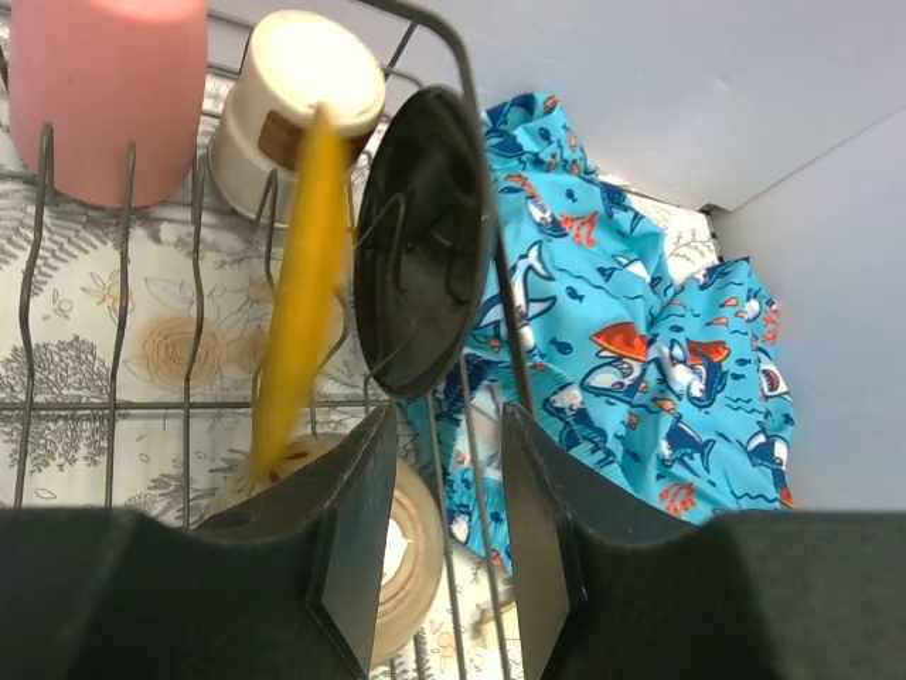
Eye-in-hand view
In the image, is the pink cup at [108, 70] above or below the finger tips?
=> Above
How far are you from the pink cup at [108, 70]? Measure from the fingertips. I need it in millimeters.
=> Approximately 183mm
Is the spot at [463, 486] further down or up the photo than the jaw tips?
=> Down
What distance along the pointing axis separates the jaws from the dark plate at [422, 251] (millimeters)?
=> Approximately 120mm
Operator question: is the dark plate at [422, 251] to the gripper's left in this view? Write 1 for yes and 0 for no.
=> 1
